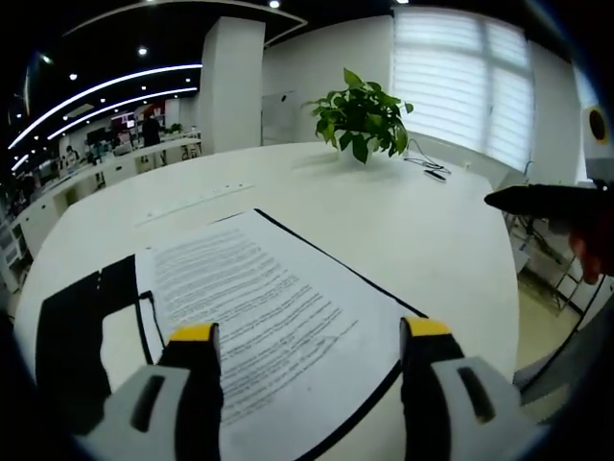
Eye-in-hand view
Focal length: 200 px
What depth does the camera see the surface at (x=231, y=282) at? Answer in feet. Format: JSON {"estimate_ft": 0.6}
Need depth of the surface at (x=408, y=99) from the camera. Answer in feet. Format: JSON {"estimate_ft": 5.6}
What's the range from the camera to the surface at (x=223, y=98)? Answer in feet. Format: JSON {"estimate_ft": 6.6}
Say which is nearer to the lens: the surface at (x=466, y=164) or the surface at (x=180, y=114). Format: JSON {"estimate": "surface at (x=466, y=164)"}
